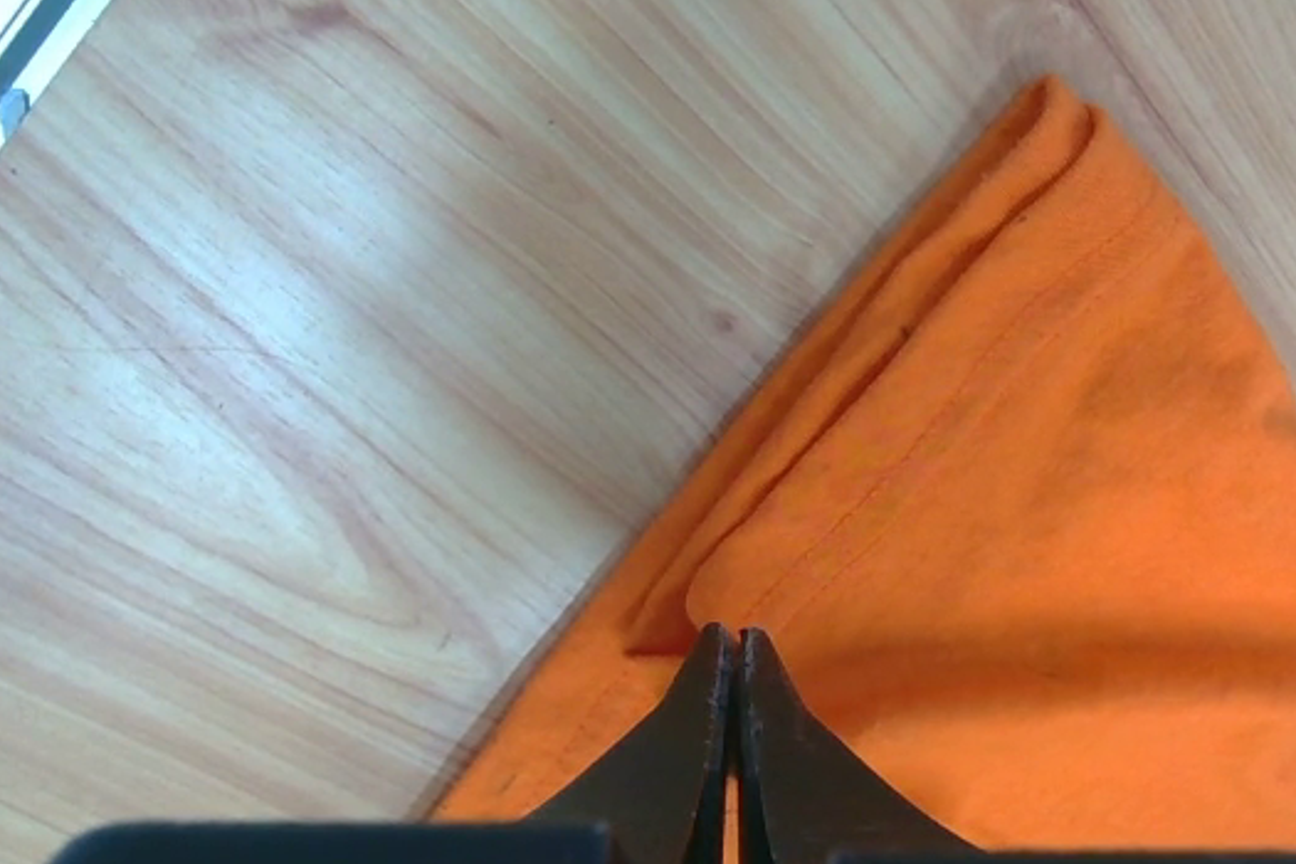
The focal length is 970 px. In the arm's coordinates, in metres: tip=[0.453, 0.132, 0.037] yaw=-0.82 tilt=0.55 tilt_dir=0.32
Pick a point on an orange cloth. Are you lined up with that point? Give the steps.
Orange cloth: at (1045, 546)
Where the gripper would land: (710, 617)
Offset right in the image ≈ 0.063 m
Offset up in the image ≈ 0.006 m
Image right, in the arm's axes = (cos(yaw), sin(yaw)) = (cos(-0.82), sin(-0.82)) = (0.682, -0.731)
Image up, in the arm's axes = (-sin(yaw), cos(yaw)) = (0.731, 0.682)
Move = offset right × image right + offset up × image up = 0.063 × (0.682, -0.731) + 0.006 × (0.731, 0.682) = (0.047, -0.042) m
Goal = tip + move = (0.453, 0.132) + (0.047, -0.042) = (0.500, 0.090) m
Length of the move = √(0.047² + (-0.042)²) = 0.063 m
Lined up (within 0.02 m)? 0.063 ≥ 0.02, so no
